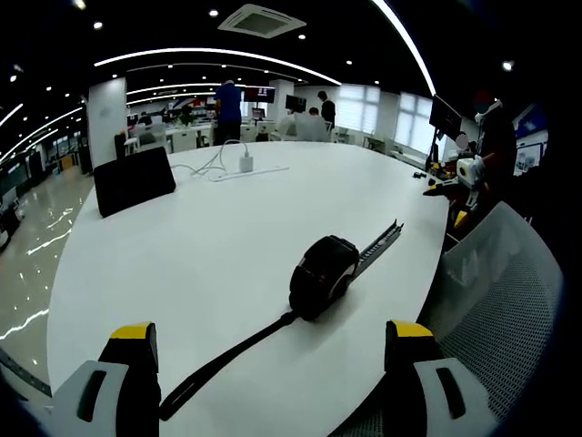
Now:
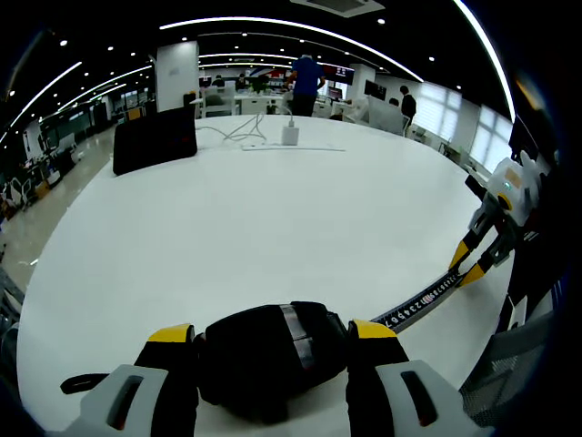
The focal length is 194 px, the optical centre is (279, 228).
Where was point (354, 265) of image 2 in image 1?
hidden
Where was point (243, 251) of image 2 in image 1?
[264, 245]
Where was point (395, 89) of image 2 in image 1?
[314, 98]
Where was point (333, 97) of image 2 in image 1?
[256, 118]
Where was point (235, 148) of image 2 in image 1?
[205, 181]
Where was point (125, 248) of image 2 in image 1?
[167, 269]
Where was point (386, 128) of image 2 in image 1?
[311, 137]
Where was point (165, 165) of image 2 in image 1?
[152, 202]
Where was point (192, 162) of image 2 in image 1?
[173, 197]
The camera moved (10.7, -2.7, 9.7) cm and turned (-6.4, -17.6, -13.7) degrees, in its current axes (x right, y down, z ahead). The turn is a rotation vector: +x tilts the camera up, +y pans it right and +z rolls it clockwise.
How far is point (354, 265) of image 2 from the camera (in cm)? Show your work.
Match in image 1: hidden, so can't triangulate
Depth by eye ≈ 20.3 cm
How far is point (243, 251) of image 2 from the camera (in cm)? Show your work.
Match in image 1: (264, 245)
Lens distortion: small
Corrected for the turn = (264, 245) rotated by (6.4, 17.6, 13.7) degrees = (323, 227)
Shift in x = 323 - 243 = 80 px
Pixels from centre = 323 - 279 = 44 px
Depth = (focal length · move right - pixels from centre · move ahead) / shift = (194 · 10.7 - 44 · 9.7) / 80 = (2075.8 - 426.8) / 80 = 1649 / 80 = 20.6 cm
